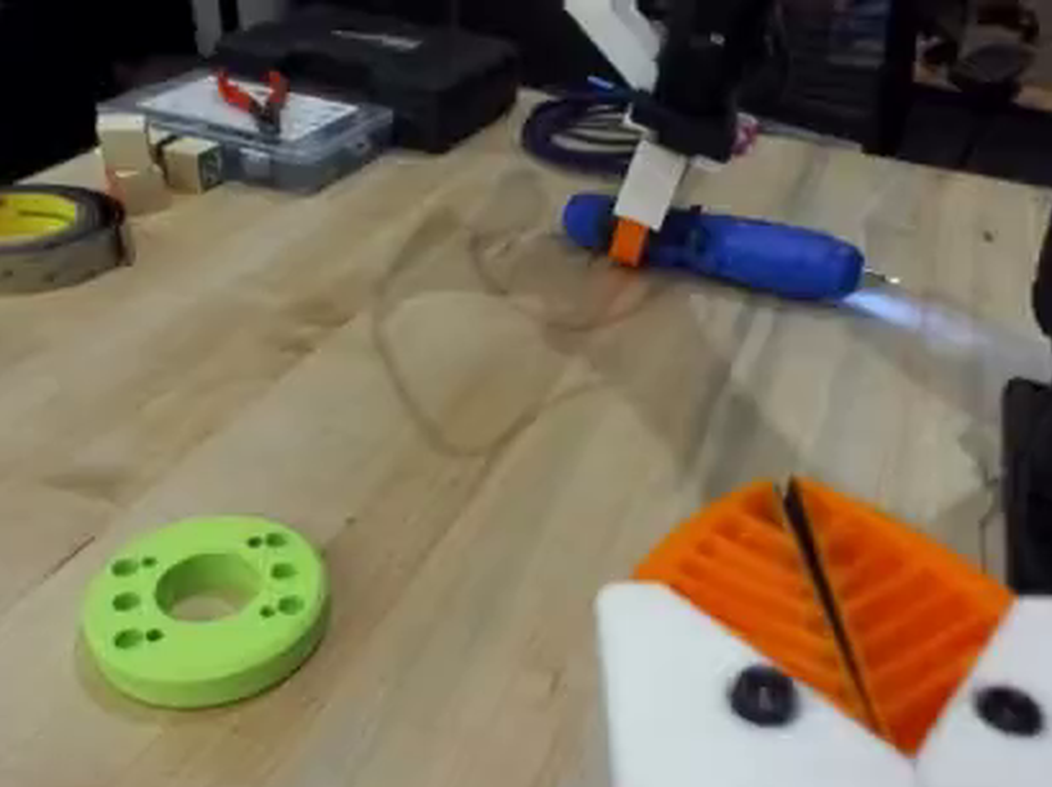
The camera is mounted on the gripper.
What depth would a depth sensor at the camera report for the tape roll near (16, 239) (millimetres)? No need to be exact.
approx. 581 millimeters
Distance between the lime-green disc near (203, 606) and the tape roll near (16, 239) please
(Unit: millimetres) No need to be exact.
approx. 348 millimeters
Checking: how far is the lime-green disc near (203, 606) from my camera right now (millimetres)? No need to be exact.
approx. 372 millimeters
How wide should I open the fingers to get around the lime-green disc near (203, 606) (millimetres)? No need to be exact.
approx. 87 millimeters
